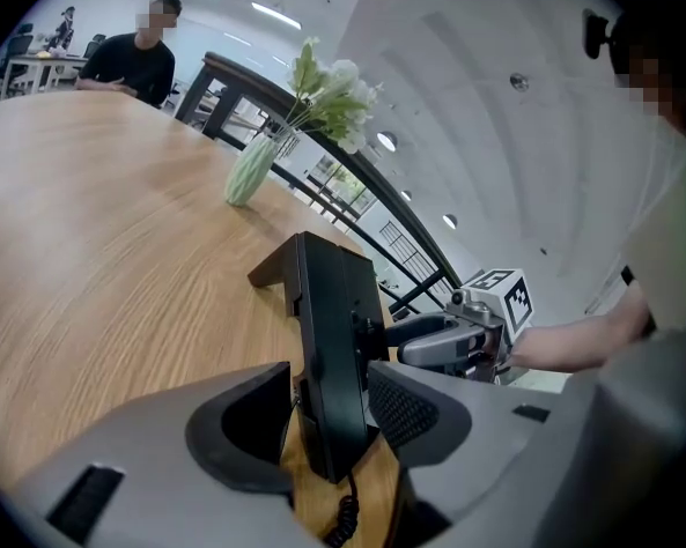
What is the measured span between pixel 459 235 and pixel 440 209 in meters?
1.16

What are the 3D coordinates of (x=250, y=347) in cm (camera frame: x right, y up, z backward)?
(-8.1, -6.5, -13.5)

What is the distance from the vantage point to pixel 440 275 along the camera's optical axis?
109.6cm

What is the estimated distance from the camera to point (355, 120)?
0.765 feet

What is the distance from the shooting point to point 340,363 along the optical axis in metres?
0.12

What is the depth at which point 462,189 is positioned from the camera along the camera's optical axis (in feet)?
13.60

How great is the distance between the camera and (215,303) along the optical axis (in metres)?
0.14

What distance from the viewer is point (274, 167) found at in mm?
559

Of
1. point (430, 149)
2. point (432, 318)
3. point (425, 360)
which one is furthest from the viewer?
point (430, 149)

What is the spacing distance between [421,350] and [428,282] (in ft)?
3.61

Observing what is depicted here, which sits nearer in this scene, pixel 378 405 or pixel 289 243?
pixel 378 405

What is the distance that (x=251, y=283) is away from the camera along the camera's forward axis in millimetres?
184

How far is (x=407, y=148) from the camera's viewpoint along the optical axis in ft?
13.71

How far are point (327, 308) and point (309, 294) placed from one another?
19 millimetres

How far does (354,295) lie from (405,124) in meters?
5.06

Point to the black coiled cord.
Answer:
(343, 518)

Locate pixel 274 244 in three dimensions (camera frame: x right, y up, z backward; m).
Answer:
(-0.113, 0.050, -0.275)

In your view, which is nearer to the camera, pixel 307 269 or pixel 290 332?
pixel 307 269
